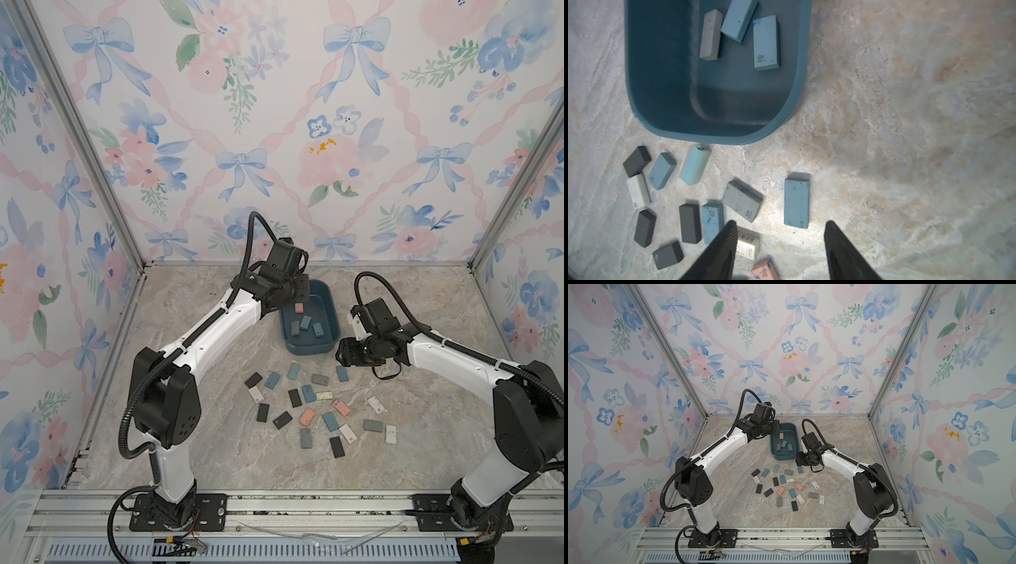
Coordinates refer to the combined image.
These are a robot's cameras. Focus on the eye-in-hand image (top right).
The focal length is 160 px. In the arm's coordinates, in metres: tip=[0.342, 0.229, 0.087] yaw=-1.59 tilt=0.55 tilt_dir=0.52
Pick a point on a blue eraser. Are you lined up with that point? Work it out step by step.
Blue eraser: at (797, 202)
Spot straight below the gripper: (802, 194)
Gap right in the image ≈ -0.005 m
Gap up in the image ≈ -0.008 m
Image right, in the arm's axes = (cos(yaw), sin(yaw)) = (cos(-1.59), sin(-1.59)) = (-0.019, -1.000)
Image up, in the arm's axes = (-sin(yaw), cos(yaw)) = (1.000, -0.019)
Move = gap right * image right + gap up * image up = -0.005 * (-0.019, -1.000) + (-0.008) * (1.000, -0.019) = (-0.008, 0.005) m
Target = tip + move = (0.342, 0.229) + (-0.008, 0.005) = (0.334, 0.234) m
Distance to move = sqrt((-0.008)^2 + 0.005^2) = 0.009 m
Lined up (within 0.02 m)? 0.009 < 0.02, so yes
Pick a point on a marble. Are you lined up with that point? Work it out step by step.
Marble: at (883, 145)
Spot straight below the gripper: (802, 194)
Gap right in the image ≈ 0.073 m
Gap up in the image ≈ 0.047 m
Image right, in the arm's axes = (cos(yaw), sin(yaw)) = (cos(-1.59), sin(-1.59)) = (-0.019, -1.000)
Image up, in the arm's axes = (-sin(yaw), cos(yaw)) = (1.000, -0.019)
Move = gap right * image right + gap up * image up = 0.073 * (-0.019, -1.000) + 0.047 * (1.000, -0.019) = (0.046, -0.074) m
Target = tip + move = (0.342, 0.229) + (0.046, -0.074) = (0.388, 0.155) m
Distance to move = sqrt(0.046^2 + (-0.074)^2) = 0.087 m
Lined up (within 0.02 m)? 0.087 >= 0.02, so no
